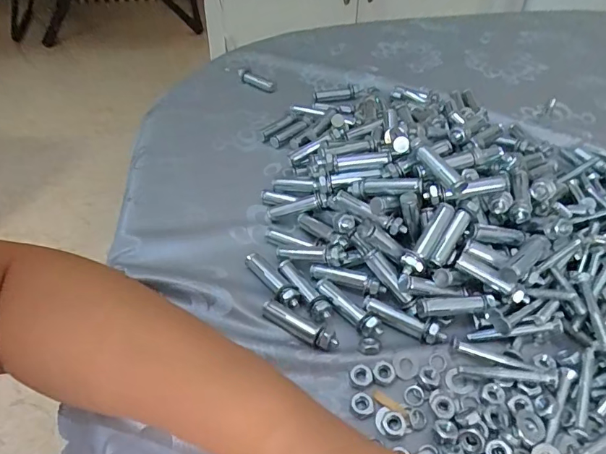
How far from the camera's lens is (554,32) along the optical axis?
2.166 ft

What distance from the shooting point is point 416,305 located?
294 mm

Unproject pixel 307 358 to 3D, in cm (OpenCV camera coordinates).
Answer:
(0.3, 8.1, 27.7)

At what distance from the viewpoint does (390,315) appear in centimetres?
30.0

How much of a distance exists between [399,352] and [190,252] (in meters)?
0.17

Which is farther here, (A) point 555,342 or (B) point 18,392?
(B) point 18,392

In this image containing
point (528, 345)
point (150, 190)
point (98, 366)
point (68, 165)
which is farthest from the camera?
point (68, 165)

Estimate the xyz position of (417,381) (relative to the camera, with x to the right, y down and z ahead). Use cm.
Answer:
(6.9, 9.3, 26.9)

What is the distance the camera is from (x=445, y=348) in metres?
0.28

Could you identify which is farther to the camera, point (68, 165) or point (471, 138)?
point (68, 165)

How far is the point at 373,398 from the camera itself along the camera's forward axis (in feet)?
0.86

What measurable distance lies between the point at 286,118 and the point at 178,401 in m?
0.32

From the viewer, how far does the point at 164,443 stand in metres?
0.24

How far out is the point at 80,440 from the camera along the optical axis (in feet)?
0.85

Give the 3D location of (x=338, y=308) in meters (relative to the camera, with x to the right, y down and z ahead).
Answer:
(0.024, 0.055, 0.302)

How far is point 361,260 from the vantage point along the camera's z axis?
13.07 inches

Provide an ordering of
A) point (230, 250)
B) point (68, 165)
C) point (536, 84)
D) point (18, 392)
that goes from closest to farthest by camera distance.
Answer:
point (230, 250) < point (536, 84) < point (18, 392) < point (68, 165)

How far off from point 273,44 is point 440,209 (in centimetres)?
38.8

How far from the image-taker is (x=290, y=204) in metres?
0.36

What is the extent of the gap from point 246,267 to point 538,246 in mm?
200

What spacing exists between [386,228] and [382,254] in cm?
2.1

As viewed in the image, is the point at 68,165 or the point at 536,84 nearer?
the point at 536,84

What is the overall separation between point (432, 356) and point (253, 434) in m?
0.14
